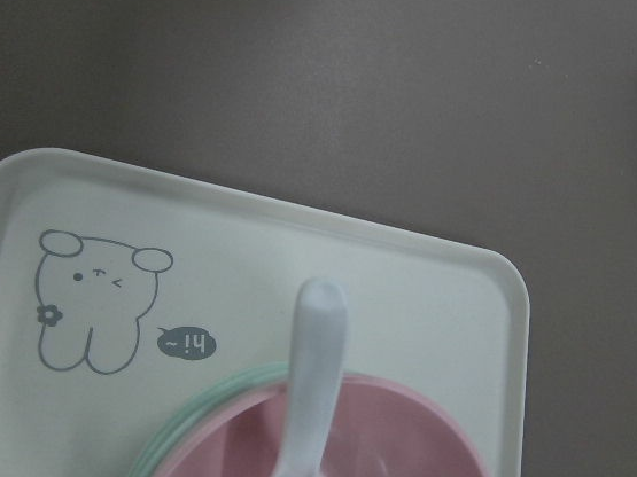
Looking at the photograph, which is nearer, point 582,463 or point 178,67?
point 178,67

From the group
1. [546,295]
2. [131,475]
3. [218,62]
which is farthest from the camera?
[546,295]

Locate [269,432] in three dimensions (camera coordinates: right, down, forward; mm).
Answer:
(-22, 87, 239)

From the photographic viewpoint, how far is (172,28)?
0.287 m

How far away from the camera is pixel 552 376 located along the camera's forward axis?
1.127 feet

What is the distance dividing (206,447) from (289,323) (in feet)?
0.270

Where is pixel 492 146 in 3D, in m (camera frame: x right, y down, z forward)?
(0.117, -0.062, 0.355)

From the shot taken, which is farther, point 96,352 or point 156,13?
point 156,13

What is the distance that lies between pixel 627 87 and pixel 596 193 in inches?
3.93

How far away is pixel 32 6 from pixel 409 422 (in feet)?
0.882

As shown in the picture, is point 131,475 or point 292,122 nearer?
point 131,475

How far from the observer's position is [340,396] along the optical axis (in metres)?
0.239

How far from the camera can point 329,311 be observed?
0.286 metres

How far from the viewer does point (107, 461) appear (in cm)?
24.3

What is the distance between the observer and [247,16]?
30.4 centimetres

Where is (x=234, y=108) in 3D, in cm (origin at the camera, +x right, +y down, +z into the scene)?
(-4.6, -7.1, 29.3)

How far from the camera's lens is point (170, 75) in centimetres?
28.3

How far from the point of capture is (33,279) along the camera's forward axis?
9.59 inches

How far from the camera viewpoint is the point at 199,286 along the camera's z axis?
27.0cm

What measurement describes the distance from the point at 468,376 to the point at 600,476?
12.3cm

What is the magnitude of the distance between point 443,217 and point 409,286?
0.051 meters

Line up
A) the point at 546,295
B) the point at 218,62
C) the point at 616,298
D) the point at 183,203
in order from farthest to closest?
the point at 616,298, the point at 546,295, the point at 218,62, the point at 183,203

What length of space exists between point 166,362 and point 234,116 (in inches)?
5.26
